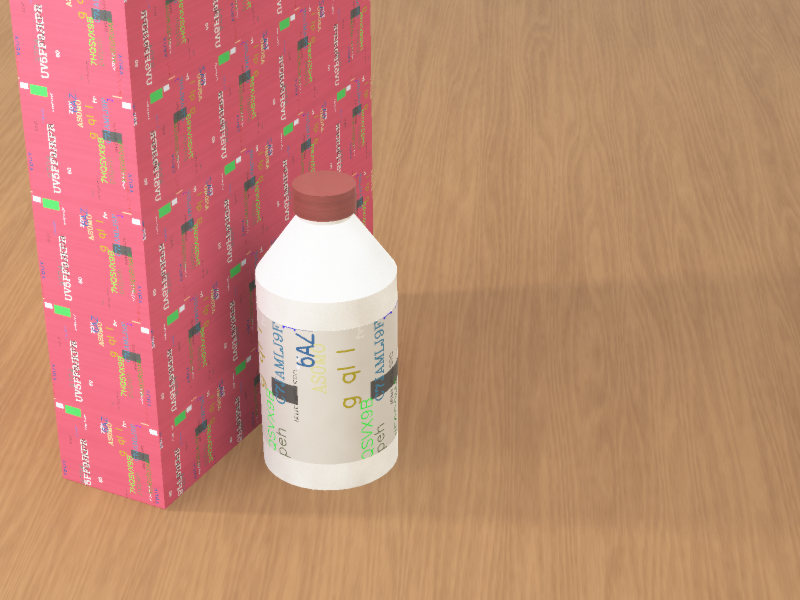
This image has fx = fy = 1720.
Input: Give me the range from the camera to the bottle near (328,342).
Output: Close to 80.1 cm.
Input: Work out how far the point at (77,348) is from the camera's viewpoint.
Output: The camera is 80.5 cm from the point at (77,348).
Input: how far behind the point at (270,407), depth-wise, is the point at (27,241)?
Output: The point at (27,241) is 25.7 cm farther back.
